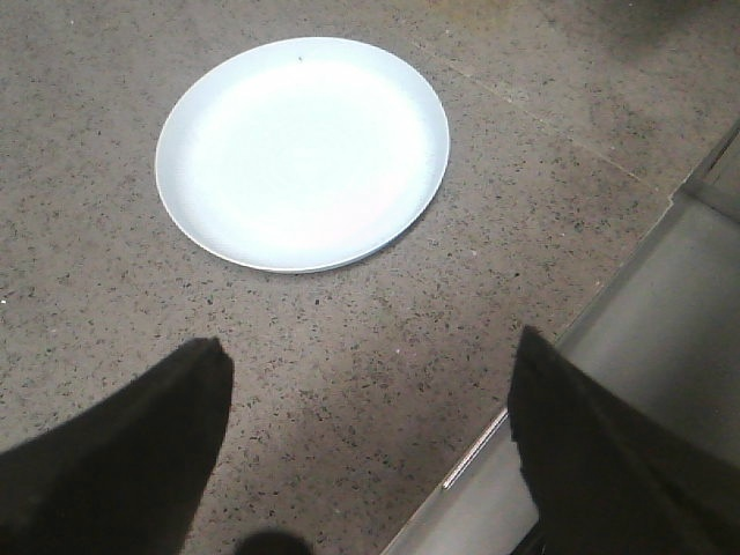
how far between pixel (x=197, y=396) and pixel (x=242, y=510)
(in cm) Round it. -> about 20 cm
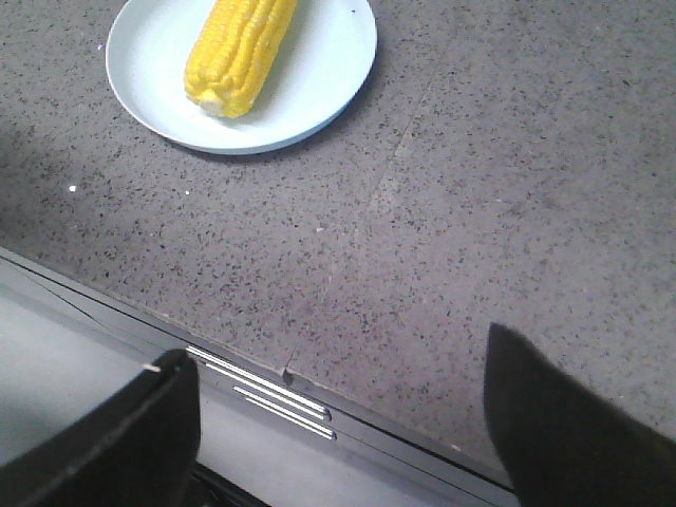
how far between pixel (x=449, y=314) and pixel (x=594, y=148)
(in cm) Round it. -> about 15 cm
